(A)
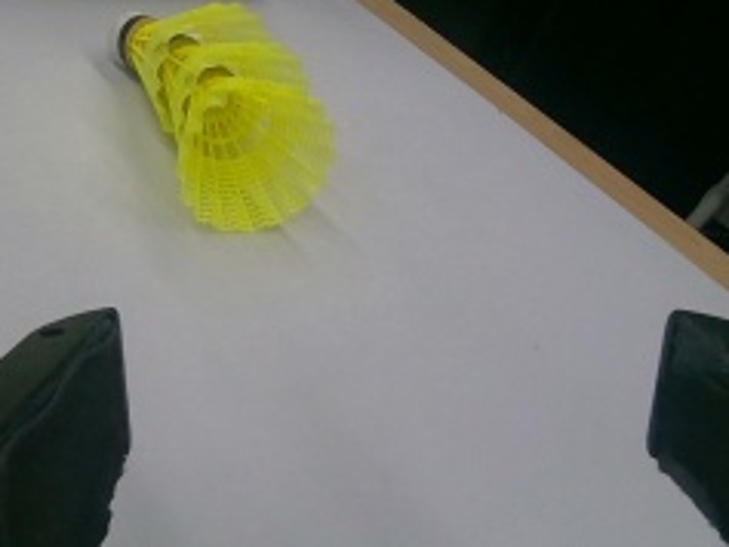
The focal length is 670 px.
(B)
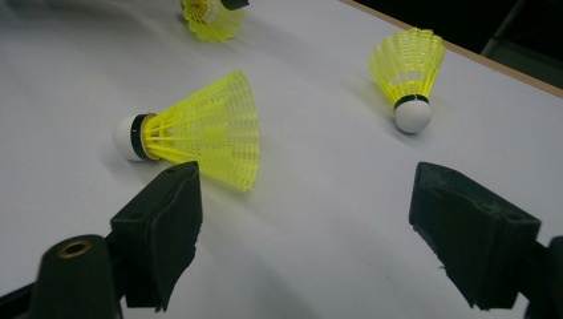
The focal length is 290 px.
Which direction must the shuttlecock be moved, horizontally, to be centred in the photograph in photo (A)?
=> right
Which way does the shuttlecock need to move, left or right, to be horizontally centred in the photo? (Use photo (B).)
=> left
